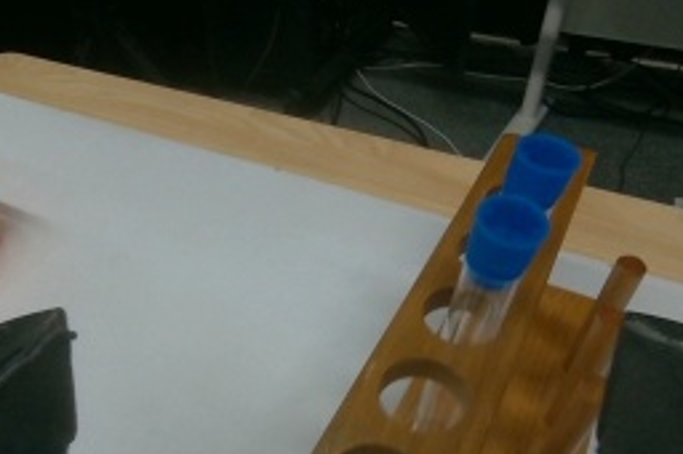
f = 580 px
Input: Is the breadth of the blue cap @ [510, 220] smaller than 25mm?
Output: Yes
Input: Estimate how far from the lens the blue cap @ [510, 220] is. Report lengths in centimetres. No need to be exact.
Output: The blue cap @ [510, 220] sits about 13cm away.
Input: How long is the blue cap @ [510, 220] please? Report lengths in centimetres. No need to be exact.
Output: Maybe 2cm.
